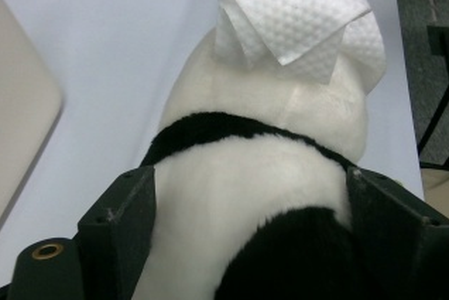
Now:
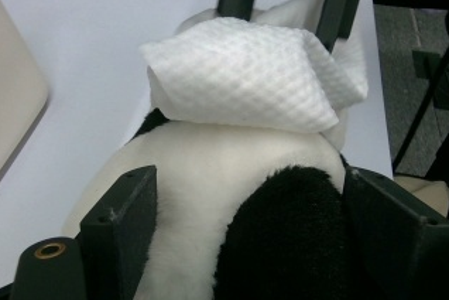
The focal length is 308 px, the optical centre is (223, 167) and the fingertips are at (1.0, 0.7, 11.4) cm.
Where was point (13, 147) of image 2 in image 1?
[31, 158]
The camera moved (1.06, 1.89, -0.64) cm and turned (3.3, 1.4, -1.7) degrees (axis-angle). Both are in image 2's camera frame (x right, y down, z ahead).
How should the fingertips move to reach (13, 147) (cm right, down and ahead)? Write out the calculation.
In image 1: (31, 158)
Lens distortion: small
With the camera's turn undone = (31, 158) rotated by (-3.3, -1.4, 1.7) degrees = (21, 170)
Shift in y = 170 - 147 = 23 px
Pixels from centre = 170 - 167 = 3 px
Depth = (focal length * move down - pixels from centre * move ahead) / shift = (308 * 1.89 - 3 * (-0.64)) / 23 = (582.12 - (-1.92)) / 23 = 584.04 / 23 = 25.4 cm
Right of the camera ~ -17.5 cm
Down from the camera ~ -1.6 cm
From the fingertips = (right, down, depth) - fingertips = (-17.5, -1.6, 25.4) - (1.0, 0.7, 11.4) = (-18.5, -2.3, 14.0) cm
Would closing now pinch that exact spot? no
